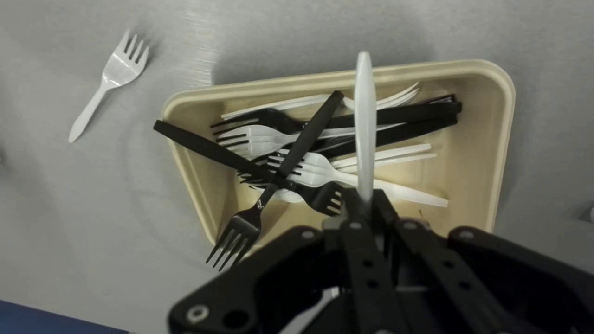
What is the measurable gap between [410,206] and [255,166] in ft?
0.422

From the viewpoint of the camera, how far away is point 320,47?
0.230m

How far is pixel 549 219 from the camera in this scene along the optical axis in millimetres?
274

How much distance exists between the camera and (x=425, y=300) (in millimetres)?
92

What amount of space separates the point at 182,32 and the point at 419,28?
16.1cm

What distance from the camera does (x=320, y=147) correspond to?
0.242 metres

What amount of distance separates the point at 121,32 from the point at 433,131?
9.20 inches

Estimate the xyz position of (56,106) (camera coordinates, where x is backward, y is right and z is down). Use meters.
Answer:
(-0.298, -0.212, -0.054)

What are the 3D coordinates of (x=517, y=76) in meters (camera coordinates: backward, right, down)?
(-0.219, 0.141, -0.059)

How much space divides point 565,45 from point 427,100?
0.272 feet

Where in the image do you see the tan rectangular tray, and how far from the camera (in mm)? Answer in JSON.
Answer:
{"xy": [477, 153], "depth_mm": 222}

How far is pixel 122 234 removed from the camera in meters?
0.383

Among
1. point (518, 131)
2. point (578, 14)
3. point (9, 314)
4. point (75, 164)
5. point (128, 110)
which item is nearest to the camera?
point (578, 14)

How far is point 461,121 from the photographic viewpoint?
22.9 centimetres

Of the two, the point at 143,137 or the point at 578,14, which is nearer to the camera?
the point at 578,14

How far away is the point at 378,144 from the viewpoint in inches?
9.28

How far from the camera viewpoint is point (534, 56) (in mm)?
211

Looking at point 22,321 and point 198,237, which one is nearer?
point 198,237

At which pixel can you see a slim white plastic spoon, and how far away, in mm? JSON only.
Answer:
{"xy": [365, 120], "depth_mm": 153}
